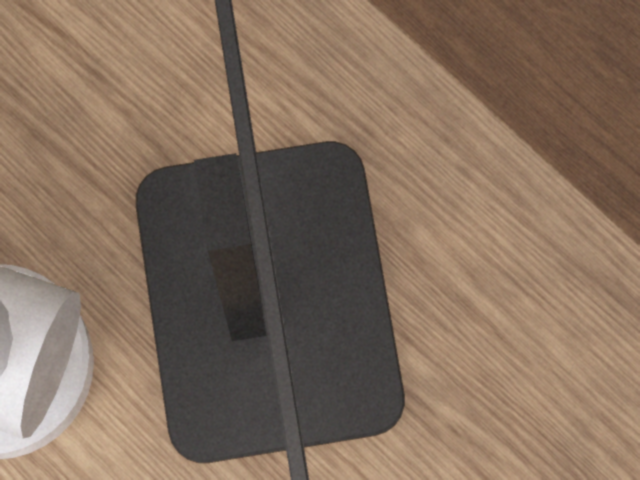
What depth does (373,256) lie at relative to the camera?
4.310 ft

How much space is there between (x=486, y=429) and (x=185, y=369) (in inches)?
8.60

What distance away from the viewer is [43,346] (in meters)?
1.159

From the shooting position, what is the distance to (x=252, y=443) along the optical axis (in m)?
1.281

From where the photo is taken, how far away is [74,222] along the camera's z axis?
1331 mm

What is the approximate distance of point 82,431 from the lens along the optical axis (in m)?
1.293

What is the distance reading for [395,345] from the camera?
129.9 centimetres

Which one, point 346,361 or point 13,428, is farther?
point 346,361

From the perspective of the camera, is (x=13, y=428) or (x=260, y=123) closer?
(x=13, y=428)

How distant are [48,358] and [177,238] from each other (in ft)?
0.560

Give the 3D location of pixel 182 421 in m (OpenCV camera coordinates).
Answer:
(-0.097, 0.128, 1.285)

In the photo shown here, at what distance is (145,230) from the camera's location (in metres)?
1.319

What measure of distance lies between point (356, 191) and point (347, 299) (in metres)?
0.081

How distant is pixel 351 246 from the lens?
131.6 centimetres

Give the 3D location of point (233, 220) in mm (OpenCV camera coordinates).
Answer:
(-50, -11, 1041)

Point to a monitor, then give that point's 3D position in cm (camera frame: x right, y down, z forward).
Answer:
(313, 286), at (-0.5, 3.3, 130.8)

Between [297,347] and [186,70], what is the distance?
0.229m
